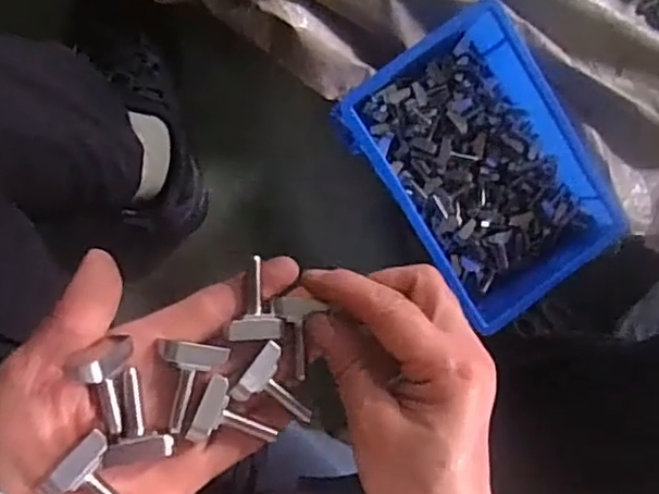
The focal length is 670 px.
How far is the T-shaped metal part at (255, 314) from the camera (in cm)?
28.1
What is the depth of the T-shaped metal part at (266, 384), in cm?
27.6
